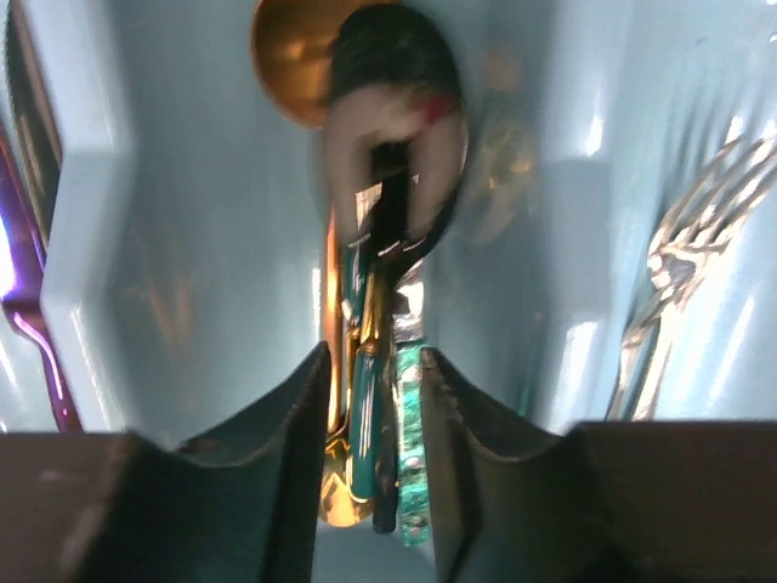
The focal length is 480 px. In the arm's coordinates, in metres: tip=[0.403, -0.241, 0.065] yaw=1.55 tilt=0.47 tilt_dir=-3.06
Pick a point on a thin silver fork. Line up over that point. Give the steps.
Thin silver fork: at (697, 230)
Spot straight below the gripper: (382, 323)
Error right in the image ≈ 0.111 m
Error up in the image ≈ 0.030 m
Image right, in the arm's axes = (cos(yaw), sin(yaw)) = (cos(1.55), sin(1.55)) = (0.021, 1.000)
Image up, in the arm's axes = (-sin(yaw), cos(yaw)) = (-1.000, 0.021)
Move = error right * image right + error up * image up = 0.111 * (0.021, 1.000) + 0.030 * (-1.000, 0.021) = (-0.028, 0.112) m
Goal = tip + move = (0.403, -0.241) + (-0.028, 0.112) = (0.375, -0.129) m
Distance to move = sqrt((-0.028)^2 + 0.112^2) = 0.115 m
Lined up before moving (within 0.02 m)? 0.115 >= 0.02, so no
